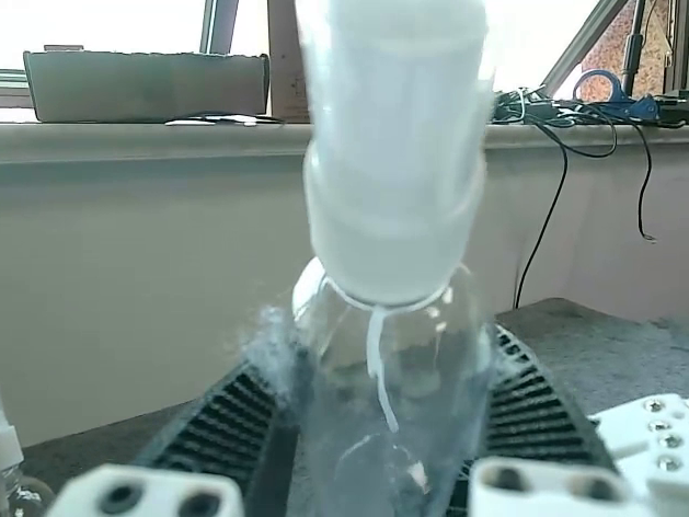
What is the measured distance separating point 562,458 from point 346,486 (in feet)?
0.164

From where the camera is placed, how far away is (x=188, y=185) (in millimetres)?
468

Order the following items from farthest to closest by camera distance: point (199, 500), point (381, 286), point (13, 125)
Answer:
1. point (13, 125)
2. point (381, 286)
3. point (199, 500)

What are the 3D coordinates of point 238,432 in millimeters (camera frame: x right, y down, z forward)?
(-20, 32, 91)

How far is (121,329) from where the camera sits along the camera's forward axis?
46.0 centimetres

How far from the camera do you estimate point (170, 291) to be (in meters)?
0.478

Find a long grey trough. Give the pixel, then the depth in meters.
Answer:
[142,85], 0.420 meters

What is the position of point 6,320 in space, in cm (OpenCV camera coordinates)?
(-27.9, 5.1, 40.9)

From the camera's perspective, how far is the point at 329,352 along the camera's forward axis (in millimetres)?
104

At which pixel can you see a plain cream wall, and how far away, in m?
(127,280), 0.455 m

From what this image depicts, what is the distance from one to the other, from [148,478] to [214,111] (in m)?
0.432

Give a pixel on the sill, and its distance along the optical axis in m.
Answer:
[160,137], 0.445 m

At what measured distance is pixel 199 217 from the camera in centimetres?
48.0

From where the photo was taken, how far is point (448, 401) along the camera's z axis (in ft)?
0.339

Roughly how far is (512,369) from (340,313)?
3.7 centimetres

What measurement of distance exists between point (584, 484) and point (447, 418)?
3.3 centimetres

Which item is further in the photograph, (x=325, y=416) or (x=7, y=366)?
(x=7, y=366)

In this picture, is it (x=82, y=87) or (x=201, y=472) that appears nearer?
(x=201, y=472)

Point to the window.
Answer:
(94,18)

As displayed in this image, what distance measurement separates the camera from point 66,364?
0.441 m

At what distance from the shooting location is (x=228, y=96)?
0.465 meters
